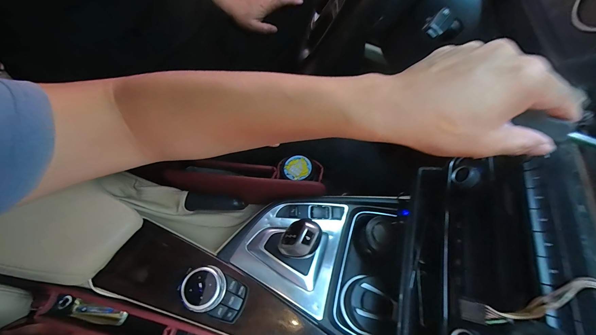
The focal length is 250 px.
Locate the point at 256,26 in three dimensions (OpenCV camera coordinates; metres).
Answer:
(-0.102, -0.343, 0.618)

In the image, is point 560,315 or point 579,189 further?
point 579,189

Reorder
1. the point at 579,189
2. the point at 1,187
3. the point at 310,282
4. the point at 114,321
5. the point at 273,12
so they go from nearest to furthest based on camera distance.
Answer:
the point at 1,187 < the point at 579,189 < the point at 310,282 < the point at 114,321 < the point at 273,12

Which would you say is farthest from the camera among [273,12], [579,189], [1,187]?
[273,12]

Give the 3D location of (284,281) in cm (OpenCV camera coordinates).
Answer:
(-2.1, 18.0, 40.0)

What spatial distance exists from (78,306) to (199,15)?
59.5 cm

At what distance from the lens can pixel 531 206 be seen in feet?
0.725

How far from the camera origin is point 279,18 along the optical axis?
63.9cm

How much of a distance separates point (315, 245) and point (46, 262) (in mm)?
366

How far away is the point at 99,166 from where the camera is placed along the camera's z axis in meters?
0.226

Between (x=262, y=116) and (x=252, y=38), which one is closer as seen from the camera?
(x=262, y=116)

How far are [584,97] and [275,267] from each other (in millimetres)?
427

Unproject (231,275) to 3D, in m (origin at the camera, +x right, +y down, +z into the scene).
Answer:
(-0.102, 0.164, 0.387)

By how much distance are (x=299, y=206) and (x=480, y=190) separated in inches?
10.80

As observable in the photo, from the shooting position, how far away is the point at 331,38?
285 mm

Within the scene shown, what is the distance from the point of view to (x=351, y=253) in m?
0.438

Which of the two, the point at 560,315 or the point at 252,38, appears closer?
the point at 560,315

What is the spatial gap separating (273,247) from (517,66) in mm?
370

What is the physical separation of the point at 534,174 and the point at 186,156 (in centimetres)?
33.1

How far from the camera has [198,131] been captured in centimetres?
21.9

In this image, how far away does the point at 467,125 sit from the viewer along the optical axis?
6.60 inches

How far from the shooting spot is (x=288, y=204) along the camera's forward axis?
1.512 feet

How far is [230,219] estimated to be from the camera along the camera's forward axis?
0.513m
